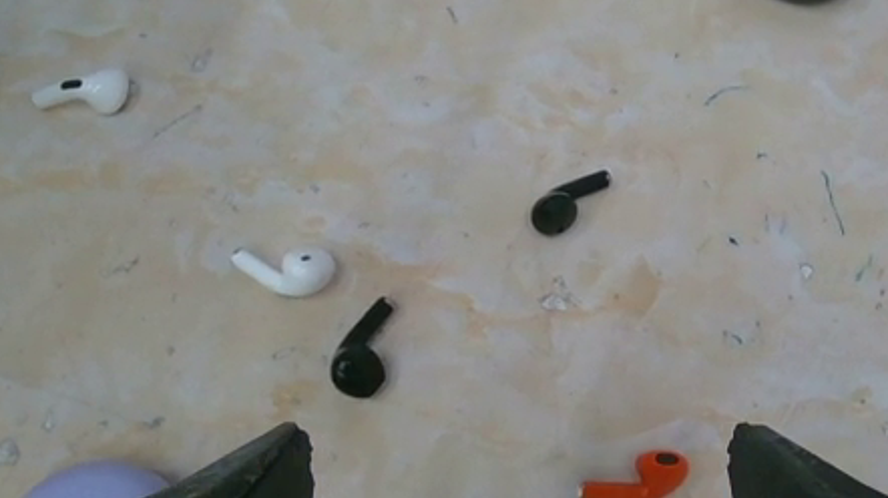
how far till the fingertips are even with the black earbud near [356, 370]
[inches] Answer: 2.4 inches forward.
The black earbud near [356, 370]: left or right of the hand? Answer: Going by the photo, left.
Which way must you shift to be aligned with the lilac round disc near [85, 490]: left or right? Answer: From what I can see, left.
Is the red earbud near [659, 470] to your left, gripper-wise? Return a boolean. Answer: False
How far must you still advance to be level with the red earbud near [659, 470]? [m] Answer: 0.033 metres more.
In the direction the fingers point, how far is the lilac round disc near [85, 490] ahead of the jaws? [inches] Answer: Approximately 0.9 inches.
